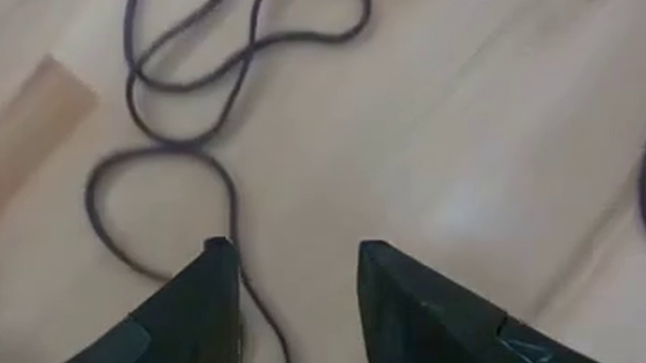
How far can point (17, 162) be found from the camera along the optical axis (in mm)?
176

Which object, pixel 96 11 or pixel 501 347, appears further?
pixel 96 11

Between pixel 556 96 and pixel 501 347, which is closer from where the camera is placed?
pixel 501 347

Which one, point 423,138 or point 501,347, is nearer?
point 501,347

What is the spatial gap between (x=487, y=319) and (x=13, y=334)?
15.2cm

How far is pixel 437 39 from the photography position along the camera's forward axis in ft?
0.610

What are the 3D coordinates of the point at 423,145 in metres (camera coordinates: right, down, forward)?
(0.029, -0.011, 0.183)

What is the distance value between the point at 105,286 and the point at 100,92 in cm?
6.0

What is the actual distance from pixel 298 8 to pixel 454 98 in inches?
2.16

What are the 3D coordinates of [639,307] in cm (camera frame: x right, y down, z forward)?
(9.0, 3.6, 18.4)

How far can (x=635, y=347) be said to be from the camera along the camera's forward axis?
0.183 m

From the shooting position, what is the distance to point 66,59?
0.586 ft

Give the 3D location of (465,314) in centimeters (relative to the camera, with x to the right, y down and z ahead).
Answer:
(1.8, 1.7, 7.9)

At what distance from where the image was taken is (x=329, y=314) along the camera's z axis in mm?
178

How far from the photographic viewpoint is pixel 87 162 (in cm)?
17.7

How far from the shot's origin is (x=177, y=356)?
2.50 inches

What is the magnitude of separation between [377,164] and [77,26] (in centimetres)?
10.3

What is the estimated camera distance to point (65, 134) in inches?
6.97

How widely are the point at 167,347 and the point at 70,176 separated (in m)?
0.128

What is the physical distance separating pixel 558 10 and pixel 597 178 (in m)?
0.052

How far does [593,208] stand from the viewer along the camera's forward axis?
0.607 ft
